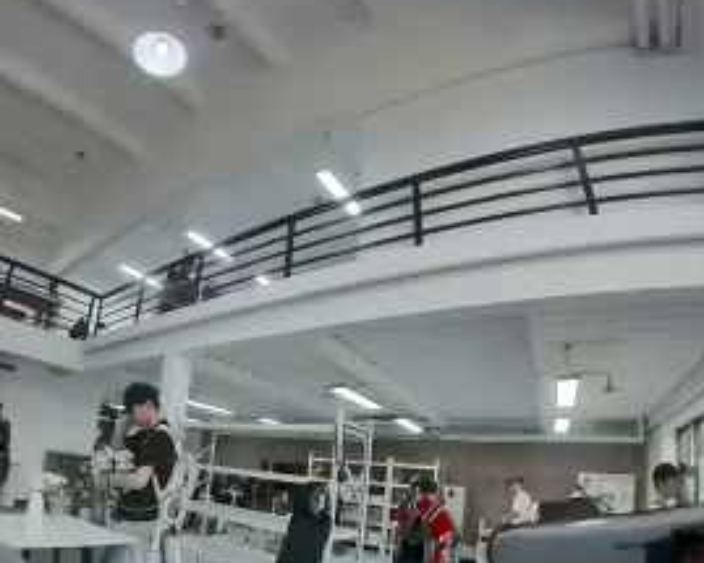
(1) How far back from the lens is the point at 53,265? Use meters. Leave out the unit.
Solution: 6.97
(2) dist the point at 223,326 to the black mezzanine railing seen at 514,189? Use meters. Leave out the unit.
Solution: 2.89
(3) Camera-wise, the point at 375,53 or the black mezzanine railing seen at 514,189, which is closer?
Solution: black mezzanine railing seen at 514,189
(4) Could you work out the distance between the point at 276,103 and the point at 137,312? Use meters. Leave out the unit.
Solution: 3.42
(5) Need depth of the point at 121,464 from the camera. Use meters. Leave out the unit.
Solution: 1.64
(6) What is the distance between the point at 53,265 and the point at 64,451, measured point to point? Use meters. Leave out the unit.
Solution: 4.14
